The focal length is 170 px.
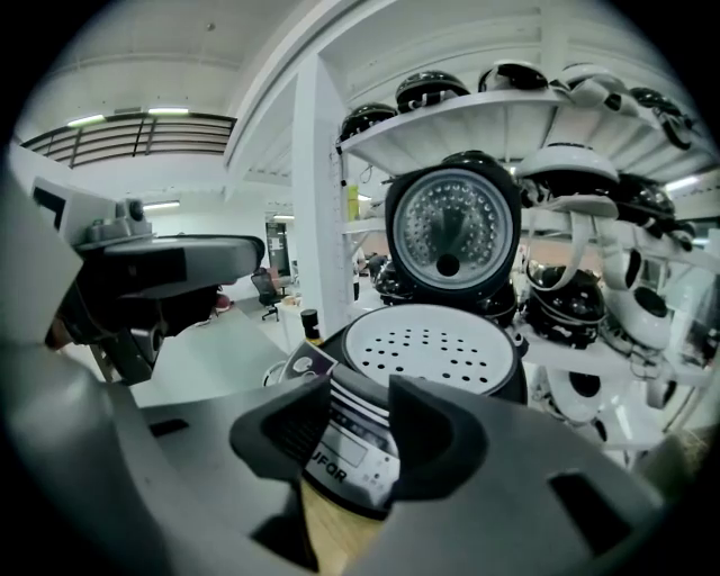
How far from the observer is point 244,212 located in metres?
3.274

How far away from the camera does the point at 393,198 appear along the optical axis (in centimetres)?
31.8

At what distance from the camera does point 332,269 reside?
2.836ft

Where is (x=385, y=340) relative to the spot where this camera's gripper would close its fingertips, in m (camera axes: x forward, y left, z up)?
(0.185, -0.050, -0.035)

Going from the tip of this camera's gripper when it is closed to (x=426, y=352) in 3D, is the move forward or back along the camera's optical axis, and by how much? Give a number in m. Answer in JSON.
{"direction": "forward", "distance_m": 0.144}

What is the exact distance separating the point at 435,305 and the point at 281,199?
478.1 centimetres

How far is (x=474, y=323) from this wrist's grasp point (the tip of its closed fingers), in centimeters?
25.3

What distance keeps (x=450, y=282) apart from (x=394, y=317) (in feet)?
0.443

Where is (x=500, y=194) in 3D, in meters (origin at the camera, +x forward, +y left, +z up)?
(0.209, -0.227, 0.157)

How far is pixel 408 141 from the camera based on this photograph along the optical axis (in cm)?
64.2

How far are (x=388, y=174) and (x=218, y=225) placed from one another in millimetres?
3819

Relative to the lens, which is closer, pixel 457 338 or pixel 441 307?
pixel 457 338

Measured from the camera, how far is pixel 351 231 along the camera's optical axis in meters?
0.774

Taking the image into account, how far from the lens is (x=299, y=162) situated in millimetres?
750

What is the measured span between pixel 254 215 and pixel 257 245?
450.5 cm

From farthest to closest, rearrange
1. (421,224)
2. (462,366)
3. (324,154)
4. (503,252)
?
(324,154), (421,224), (503,252), (462,366)

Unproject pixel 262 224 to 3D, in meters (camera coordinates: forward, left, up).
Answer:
(3.646, 2.377, 1.605)

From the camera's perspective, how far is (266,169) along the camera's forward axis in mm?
2382

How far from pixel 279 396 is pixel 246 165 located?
2.970 m

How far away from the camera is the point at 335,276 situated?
34.85 inches

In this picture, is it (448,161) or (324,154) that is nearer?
(448,161)

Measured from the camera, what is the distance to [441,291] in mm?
327

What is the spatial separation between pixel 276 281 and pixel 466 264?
4090 millimetres

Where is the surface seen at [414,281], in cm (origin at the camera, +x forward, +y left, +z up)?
(35.8, -11.7, 1.9)

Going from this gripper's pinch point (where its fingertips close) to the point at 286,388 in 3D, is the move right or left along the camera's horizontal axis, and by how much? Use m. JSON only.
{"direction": "left", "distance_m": 0.029}

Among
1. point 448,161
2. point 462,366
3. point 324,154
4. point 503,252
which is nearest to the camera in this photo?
point 462,366

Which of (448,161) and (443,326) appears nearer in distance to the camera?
(443,326)
